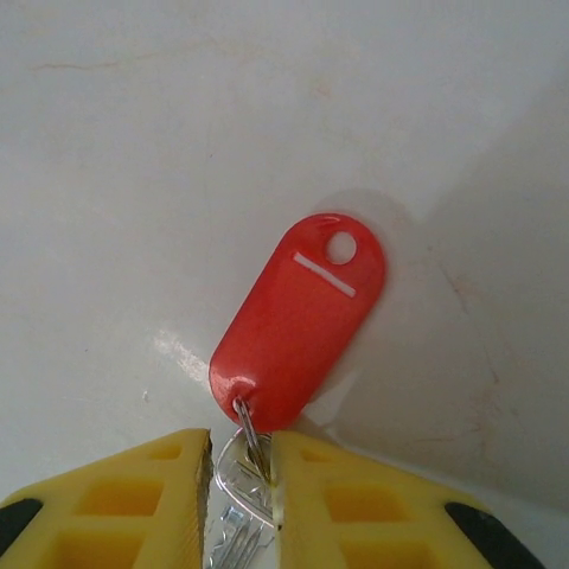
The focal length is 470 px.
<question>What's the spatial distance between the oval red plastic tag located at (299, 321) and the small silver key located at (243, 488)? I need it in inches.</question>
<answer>I get 1.6 in.</answer>
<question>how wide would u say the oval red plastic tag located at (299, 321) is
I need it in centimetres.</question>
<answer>About 2.3 cm.</answer>
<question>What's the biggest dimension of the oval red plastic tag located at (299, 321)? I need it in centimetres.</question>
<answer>Estimated 4.4 cm.</answer>
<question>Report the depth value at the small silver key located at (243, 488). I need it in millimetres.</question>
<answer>It's 102 mm away.</answer>
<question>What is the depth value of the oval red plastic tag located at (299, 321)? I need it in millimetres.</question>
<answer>93 mm.</answer>
